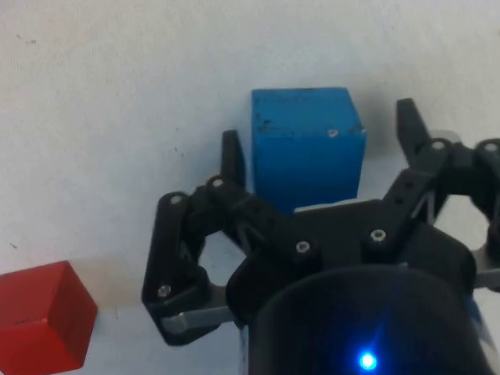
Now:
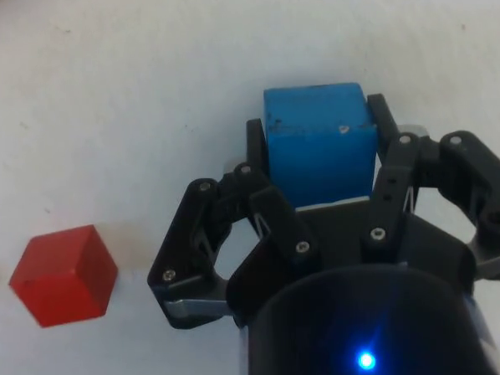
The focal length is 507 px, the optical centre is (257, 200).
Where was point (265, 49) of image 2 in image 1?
[270, 60]
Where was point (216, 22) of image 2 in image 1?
[212, 28]
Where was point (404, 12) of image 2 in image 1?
[434, 15]
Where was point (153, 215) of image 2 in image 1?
[138, 248]
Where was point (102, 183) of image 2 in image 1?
[77, 214]
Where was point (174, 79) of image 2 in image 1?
[161, 95]
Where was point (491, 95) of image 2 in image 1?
out of view
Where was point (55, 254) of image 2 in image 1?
[24, 298]
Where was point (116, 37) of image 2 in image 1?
[91, 47]
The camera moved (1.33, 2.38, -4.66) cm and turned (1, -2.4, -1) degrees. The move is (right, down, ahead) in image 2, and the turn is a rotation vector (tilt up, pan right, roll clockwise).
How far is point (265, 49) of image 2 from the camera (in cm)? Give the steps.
Same point in image 1: (270, 60)
Lens distortion: small
Corrected for the turn = (270, 60) rotated by (-1, 2.4, 1) degrees = (294, 70)
Shift in x = 294 - 265 = 29 px
Pixels from centre = 294 - 257 = 37 px
Depth = (focal length * move right - pixels from centre * move ahead) / shift = (507 * 1.33 - 37 * (-4.66)) / 29 = (674.31 - (-172.42)) / 29 = 846.73 / 29 = 29.2 cm
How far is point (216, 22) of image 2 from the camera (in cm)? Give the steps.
Same point in image 1: (212, 28)
Lens distortion: small
Corrected for the turn = (212, 28) rotated by (-1, 2.4, 1) degrees = (236, 38)
Shift in x = 236 - 216 = 20 px
Pixels from centre = 236 - 257 = -21 px
Depth = (focal length * move right - pixels from centre * move ahead) / shift = (507 * 1.33 - (-21) * (-4.66)) / 20 = (674.31 - 97.86) / 20 = 576.45 / 20 = 28.8 cm
